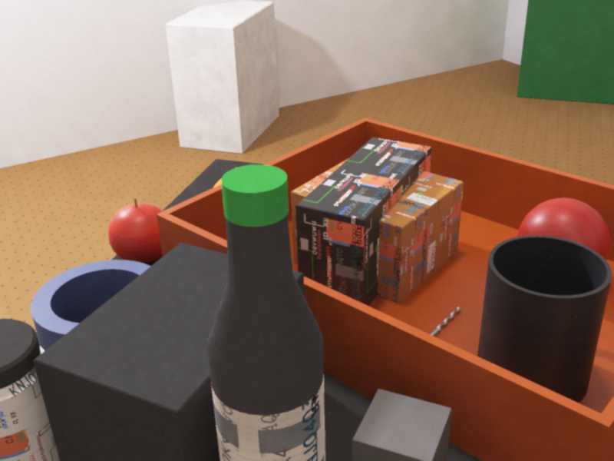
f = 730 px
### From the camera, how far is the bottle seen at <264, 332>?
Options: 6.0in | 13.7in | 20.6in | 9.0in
13.7in

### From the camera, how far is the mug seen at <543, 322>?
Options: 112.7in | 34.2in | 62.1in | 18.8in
18.8in

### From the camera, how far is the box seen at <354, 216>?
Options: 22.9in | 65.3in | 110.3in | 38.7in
22.9in

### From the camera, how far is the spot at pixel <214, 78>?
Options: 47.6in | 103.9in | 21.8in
103.9in

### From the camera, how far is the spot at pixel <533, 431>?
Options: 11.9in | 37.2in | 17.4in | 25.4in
17.4in

